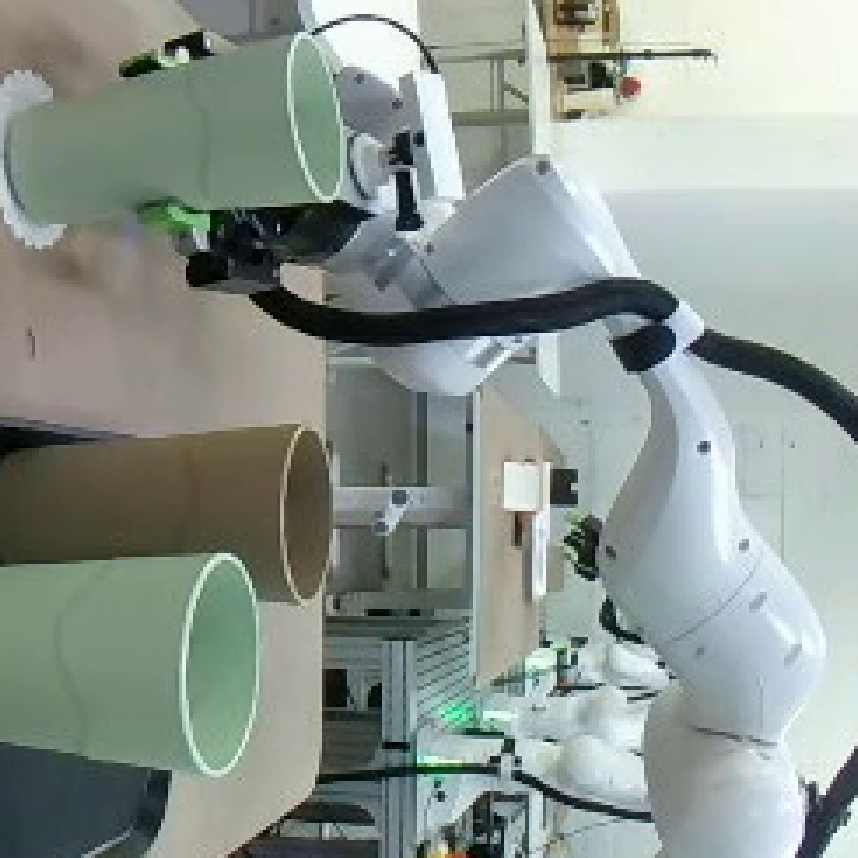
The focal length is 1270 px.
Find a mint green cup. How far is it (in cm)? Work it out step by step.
Location: (124, 663)
Opposite edges: (56, 565), (56, 747)
Apparent size = 747 - 565 = 182 px
Actual size ≈ 6.7 cm
Distance = focal length · actual size / apparent size = 1270 · 6.7 / 182 = 46.8 cm
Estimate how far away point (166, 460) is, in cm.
57.4
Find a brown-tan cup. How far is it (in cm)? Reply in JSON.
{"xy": [211, 492], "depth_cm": 56.4}
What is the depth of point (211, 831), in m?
0.95
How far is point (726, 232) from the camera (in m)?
4.16
